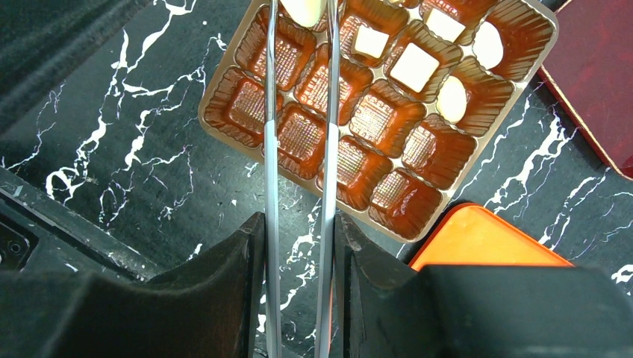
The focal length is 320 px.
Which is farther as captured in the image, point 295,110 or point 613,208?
point 613,208

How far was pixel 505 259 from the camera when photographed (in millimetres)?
304

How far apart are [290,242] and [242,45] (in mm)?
173

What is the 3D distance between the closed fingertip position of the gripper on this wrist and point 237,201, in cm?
15.7

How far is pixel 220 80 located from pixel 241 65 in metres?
0.02

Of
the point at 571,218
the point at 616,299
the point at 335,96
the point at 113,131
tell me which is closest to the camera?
the point at 616,299

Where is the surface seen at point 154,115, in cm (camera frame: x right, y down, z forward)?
(-13.9, -5.8, 27.5)

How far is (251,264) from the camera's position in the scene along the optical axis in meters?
0.10

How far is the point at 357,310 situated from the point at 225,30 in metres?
0.26

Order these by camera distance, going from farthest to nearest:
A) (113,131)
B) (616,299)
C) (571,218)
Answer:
(571,218) → (113,131) → (616,299)

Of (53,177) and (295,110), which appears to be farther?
(53,177)

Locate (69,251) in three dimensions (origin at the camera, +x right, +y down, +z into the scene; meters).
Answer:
(-0.235, 0.066, 0.303)

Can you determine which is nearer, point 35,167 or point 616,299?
point 616,299

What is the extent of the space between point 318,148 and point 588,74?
0.775 ft

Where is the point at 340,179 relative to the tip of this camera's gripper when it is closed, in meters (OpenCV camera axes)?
(0.027, -0.020, 0.119)

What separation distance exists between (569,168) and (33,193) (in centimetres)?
48.5

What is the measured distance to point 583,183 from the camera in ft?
0.96

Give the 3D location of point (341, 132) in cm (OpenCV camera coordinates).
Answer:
(1.8, -3.7, 24.1)

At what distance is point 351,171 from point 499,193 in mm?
142

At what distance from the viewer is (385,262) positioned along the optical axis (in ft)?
0.28

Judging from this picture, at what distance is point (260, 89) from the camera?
0.822 feet

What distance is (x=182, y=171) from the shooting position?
0.29 meters

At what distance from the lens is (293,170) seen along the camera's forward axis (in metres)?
0.23

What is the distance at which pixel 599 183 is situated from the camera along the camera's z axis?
0.958ft

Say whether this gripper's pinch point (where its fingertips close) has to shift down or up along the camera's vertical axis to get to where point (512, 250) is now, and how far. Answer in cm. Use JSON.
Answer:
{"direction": "down", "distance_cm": 4.7}

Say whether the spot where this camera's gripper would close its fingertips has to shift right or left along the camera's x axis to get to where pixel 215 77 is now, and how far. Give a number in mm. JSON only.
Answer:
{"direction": "left", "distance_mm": 57}

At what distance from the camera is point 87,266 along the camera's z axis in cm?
30.7
